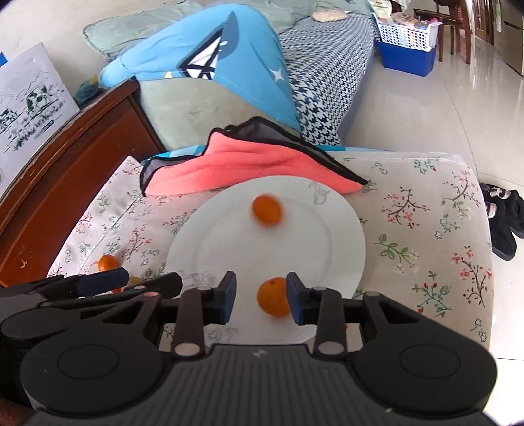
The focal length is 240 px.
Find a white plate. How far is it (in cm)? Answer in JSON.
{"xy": [344, 249], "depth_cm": 20.6}
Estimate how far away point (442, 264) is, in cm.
17.6
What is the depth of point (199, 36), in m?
0.271
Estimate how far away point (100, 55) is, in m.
0.514
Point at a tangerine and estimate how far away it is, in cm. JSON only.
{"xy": [273, 297], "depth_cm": 17.6}
